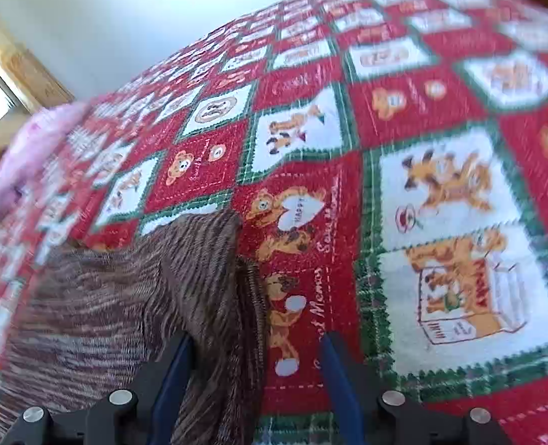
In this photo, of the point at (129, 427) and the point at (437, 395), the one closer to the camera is the point at (129, 427).
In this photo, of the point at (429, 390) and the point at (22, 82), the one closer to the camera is the point at (429, 390).
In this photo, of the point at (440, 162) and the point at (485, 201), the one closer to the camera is the point at (485, 201).
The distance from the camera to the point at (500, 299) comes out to 4 inches.
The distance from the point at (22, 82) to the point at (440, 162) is 81 inches.
